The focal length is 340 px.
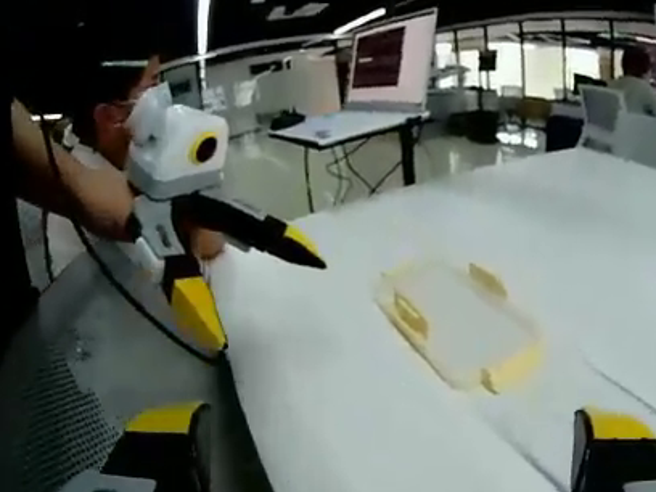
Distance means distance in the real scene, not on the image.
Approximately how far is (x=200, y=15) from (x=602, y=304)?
5615 millimetres

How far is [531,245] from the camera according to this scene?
0.41 metres

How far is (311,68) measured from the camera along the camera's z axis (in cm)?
488.3

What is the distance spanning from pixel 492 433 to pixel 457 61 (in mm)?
6042

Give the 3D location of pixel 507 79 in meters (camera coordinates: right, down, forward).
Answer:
(2.699, -2.695, 4.380)

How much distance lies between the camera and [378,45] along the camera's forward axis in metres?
0.76

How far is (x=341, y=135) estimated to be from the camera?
0.61 metres

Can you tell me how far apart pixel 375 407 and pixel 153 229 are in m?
0.22

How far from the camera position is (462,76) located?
473.9cm

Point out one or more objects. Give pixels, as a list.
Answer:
- bare forearm [65, 185]

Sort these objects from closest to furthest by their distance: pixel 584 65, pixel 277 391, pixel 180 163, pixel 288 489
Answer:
pixel 288 489, pixel 180 163, pixel 277 391, pixel 584 65

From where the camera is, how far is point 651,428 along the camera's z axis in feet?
0.46

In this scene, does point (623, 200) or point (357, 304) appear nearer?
point (357, 304)

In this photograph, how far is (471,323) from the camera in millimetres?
304

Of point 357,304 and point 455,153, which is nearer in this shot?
point 357,304

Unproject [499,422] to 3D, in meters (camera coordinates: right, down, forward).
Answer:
(0.122, 0.130, 0.203)

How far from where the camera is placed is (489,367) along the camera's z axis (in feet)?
0.82

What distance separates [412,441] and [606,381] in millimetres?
174
